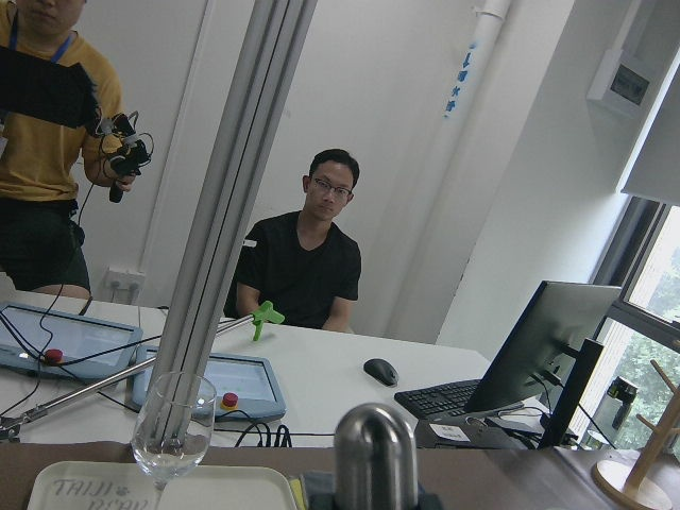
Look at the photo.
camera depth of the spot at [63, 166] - 1.541 meters
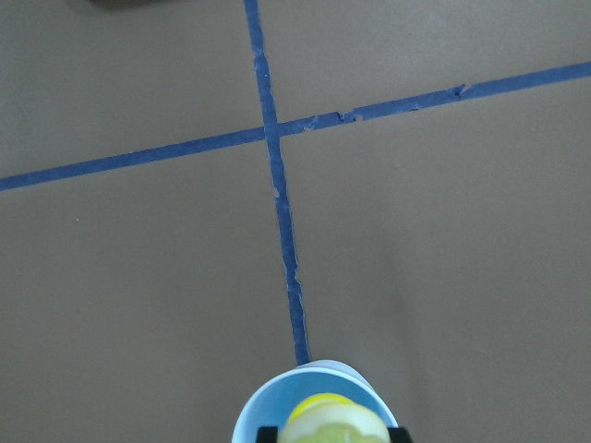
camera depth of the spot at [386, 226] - 0.280 meters
